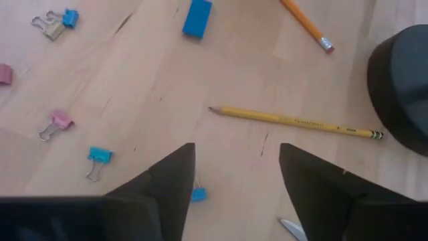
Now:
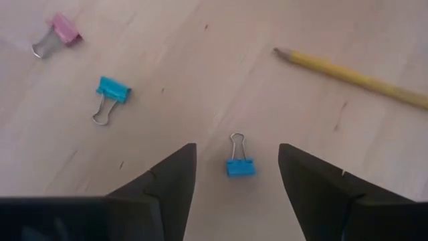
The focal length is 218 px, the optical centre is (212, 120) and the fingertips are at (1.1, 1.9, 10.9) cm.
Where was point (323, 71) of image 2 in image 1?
[245, 117]
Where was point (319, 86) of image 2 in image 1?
[246, 127]
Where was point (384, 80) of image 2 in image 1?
[290, 115]
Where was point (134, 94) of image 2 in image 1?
[115, 156]
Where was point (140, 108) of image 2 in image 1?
[120, 164]
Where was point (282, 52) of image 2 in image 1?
[215, 109]
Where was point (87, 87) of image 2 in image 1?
[81, 156]
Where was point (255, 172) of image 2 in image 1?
[206, 197]
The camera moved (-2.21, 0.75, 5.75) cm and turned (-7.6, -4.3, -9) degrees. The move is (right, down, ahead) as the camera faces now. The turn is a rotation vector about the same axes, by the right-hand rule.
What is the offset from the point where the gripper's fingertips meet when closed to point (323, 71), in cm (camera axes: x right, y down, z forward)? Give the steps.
Same point in image 1: (245, 117)
Lens distortion: small
Without the rotation = (245, 117) rotated by (7.6, 4.3, 9) degrees = (265, 94)
Disparity in x = 265 - 323 = -58 px
Pixels from centre = 265 - 212 = 53 px
Depth = (focal length · move right - pixels from centre · move ahead) / disparity = (218 · (-2.21) - 53 · 5.75) / (-58) = (-481.78 - 304.75) / (-58) = -786.53 / (-58) = 13.6 cm
Right of the camera = (x - centre x) · depth / focal length = (323 - 212) · 13.6 / 218 = 6.9 cm
Down from the camera = (y - centre y) · depth / focal length = (71 - 120) · 13.6 / 218 = -3.1 cm
Offset = (right, down, depth) - fingertips = (6.9, -3.1, 13.6) - (1.1, 1.9, 10.9) = (5.8, -5.0, 2.7) cm
Between the fingers? no
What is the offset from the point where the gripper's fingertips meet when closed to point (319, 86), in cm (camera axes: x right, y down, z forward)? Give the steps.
Same point in image 1: (246, 127)
Lens distortion: small
Without the rotation = (246, 127) rotated by (7.6, 4.3, 9) degrees = (264, 105)
Disparity in x = 264 - 319 = -55 px
Pixels from centre = 264 - 212 = 52 px
Depth = (focal length · move right - pixels from centre · move ahead) / disparity = (218 · (-2.21) - 52 · 5.75) / (-55) = (-481.78 - 299) / (-55) = -780.78 / (-55) = 14.2 cm
Right of the camera = (x - centre x) · depth / focal length = (319 - 212) · 14.2 / 218 = 7.0 cm
Down from the camera = (y - centre y) · depth / focal length = (86 - 120) · 14.2 / 218 = -2.2 cm
Offset = (right, down, depth) - fingertips = (7.0, -2.2, 14.2) - (1.1, 1.9, 10.9) = (5.9, -4.1, 3.3) cm
Between the fingers? no
